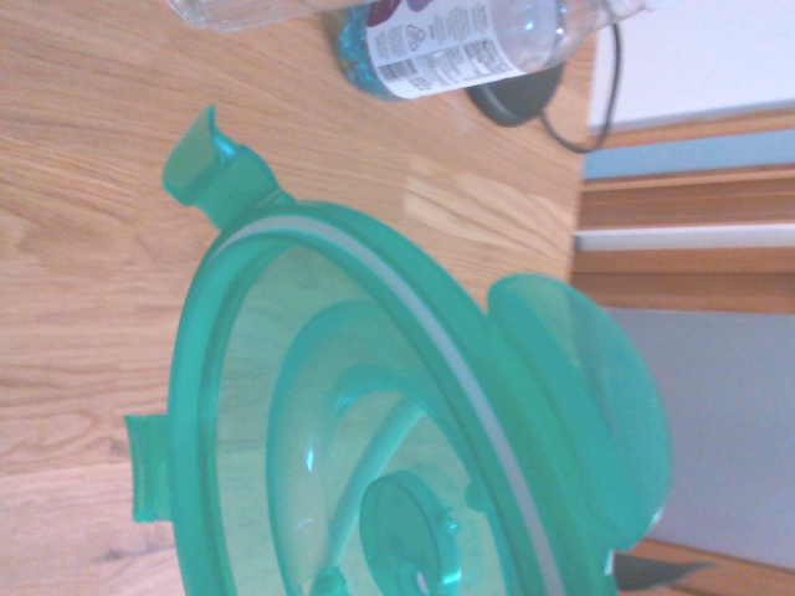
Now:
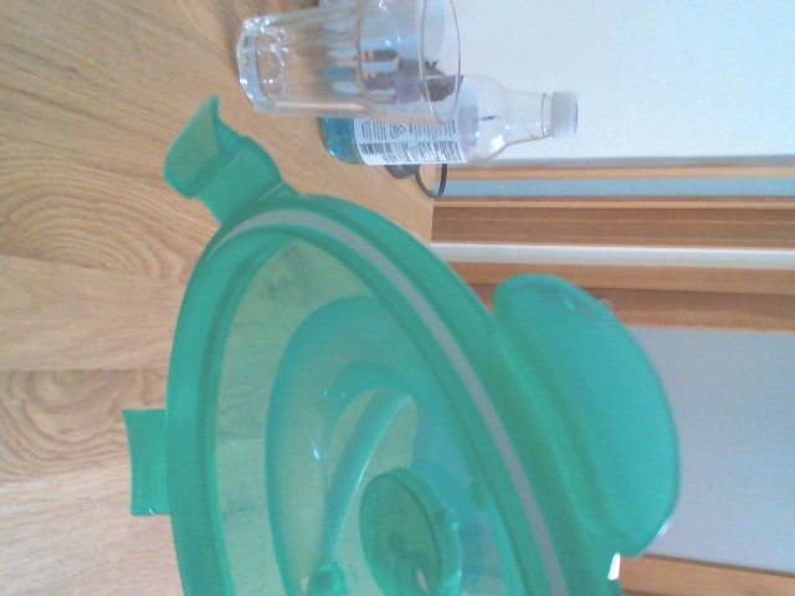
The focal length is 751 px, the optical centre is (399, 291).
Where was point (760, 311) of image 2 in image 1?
out of view
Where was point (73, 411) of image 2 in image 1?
out of view
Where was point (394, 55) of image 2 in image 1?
out of view
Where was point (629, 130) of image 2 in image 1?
out of view
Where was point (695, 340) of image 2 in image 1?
out of view
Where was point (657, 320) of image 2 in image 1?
out of view
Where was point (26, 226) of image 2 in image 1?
out of view
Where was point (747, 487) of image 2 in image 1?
out of view
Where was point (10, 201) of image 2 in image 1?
out of view
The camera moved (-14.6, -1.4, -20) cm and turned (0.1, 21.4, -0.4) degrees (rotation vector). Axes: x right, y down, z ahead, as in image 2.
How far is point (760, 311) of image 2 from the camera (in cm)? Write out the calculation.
Same point in image 1: out of view, so can't triangulate
Depth ≈ 159.8 cm
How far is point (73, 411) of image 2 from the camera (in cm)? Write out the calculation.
Same point in image 1: out of view, so can't triangulate
Depth ≈ 38.5 cm
